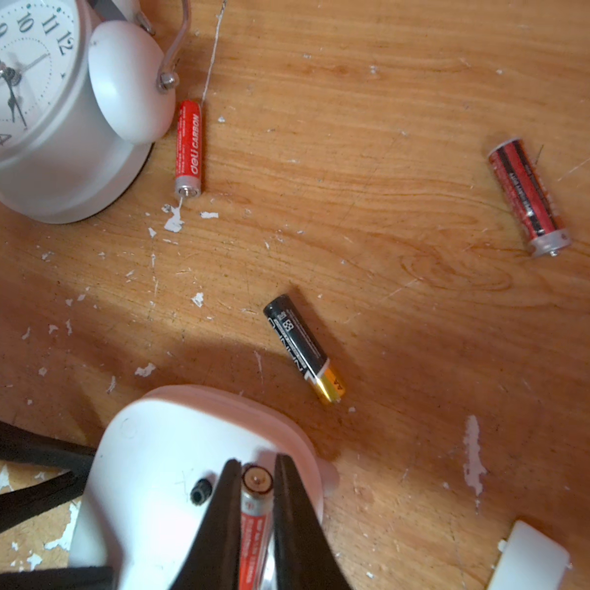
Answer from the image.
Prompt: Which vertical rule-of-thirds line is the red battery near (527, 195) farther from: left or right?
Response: left

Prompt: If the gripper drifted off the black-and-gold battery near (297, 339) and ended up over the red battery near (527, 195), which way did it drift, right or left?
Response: right

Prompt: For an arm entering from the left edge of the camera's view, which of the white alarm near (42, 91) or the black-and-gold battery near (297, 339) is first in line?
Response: the white alarm

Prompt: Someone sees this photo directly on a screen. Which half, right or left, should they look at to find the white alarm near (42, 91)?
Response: left

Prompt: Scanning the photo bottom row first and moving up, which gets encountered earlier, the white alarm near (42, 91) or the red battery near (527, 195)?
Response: the red battery

